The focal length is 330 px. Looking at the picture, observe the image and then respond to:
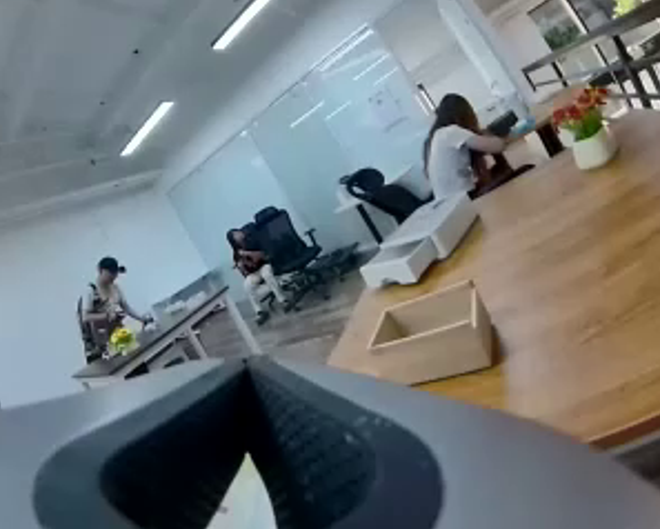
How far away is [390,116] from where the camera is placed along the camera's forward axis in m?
3.689

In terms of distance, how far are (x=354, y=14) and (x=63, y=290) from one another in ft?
16.850

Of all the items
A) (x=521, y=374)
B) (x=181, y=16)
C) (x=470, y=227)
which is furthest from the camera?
(x=181, y=16)

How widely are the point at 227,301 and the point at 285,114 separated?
8.866ft

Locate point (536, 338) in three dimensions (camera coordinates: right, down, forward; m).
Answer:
(0.287, 0.110, 0.462)

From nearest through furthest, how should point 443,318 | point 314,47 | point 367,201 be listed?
1. point 443,318
2. point 367,201
3. point 314,47

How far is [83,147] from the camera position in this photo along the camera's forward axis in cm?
401.0

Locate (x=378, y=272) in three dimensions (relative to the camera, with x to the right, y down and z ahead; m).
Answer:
(0.128, 0.021, 0.911)

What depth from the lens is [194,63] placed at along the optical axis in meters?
3.779

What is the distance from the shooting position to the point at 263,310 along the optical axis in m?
4.128

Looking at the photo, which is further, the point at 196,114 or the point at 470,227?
the point at 196,114

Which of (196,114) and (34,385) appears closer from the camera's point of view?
(34,385)

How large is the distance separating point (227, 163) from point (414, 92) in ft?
9.198

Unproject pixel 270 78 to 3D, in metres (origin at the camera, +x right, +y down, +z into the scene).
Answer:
(-0.714, -2.441, 3.922)

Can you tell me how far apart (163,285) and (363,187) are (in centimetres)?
417.4

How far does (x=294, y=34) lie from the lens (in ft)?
11.703

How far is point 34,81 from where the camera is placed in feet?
8.005

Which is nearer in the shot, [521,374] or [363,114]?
[521,374]

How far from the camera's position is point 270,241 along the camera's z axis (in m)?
3.900

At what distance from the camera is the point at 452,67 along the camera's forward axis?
11.226 feet

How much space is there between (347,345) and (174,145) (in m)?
5.311

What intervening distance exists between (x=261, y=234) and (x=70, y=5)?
3262 mm

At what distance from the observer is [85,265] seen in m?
3.921
